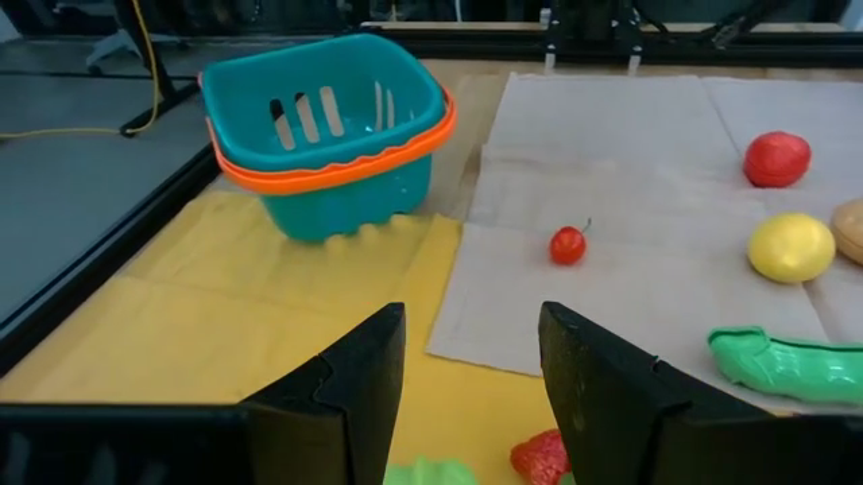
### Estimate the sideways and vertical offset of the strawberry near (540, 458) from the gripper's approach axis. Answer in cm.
right: 3.5; down: 9.7

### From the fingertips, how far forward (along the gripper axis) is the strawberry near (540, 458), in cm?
5.1

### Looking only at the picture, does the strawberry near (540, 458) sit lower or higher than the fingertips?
lower

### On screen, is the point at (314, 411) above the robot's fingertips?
no

